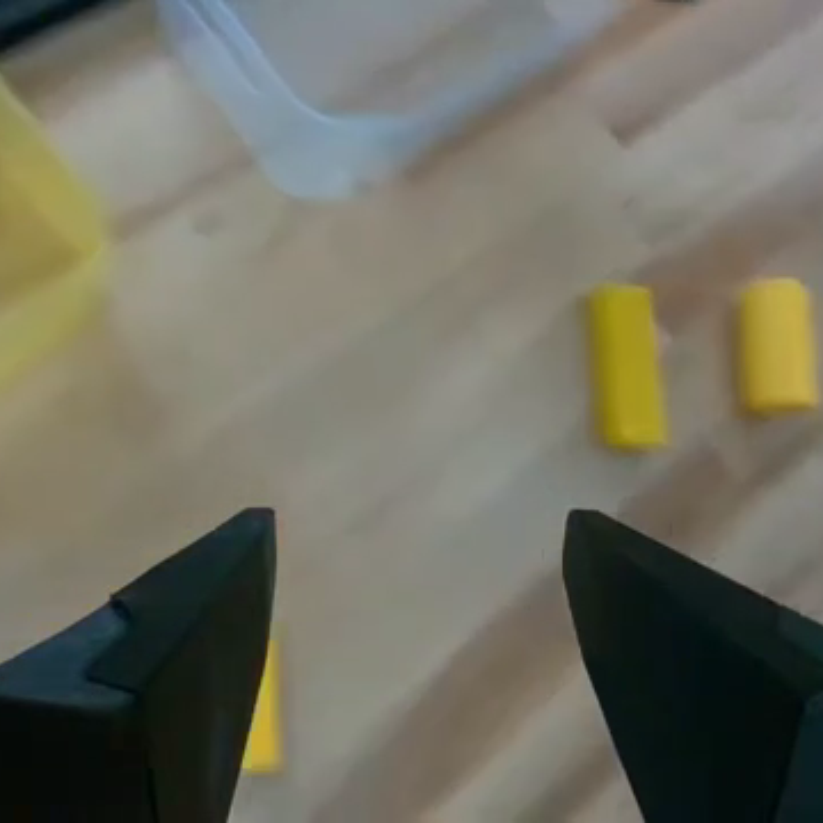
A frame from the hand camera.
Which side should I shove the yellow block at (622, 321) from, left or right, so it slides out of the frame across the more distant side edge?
right
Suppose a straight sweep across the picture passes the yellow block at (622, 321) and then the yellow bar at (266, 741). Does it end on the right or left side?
left
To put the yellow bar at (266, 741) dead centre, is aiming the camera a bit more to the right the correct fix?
no
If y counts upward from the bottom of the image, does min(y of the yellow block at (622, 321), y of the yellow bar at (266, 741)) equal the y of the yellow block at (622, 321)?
no
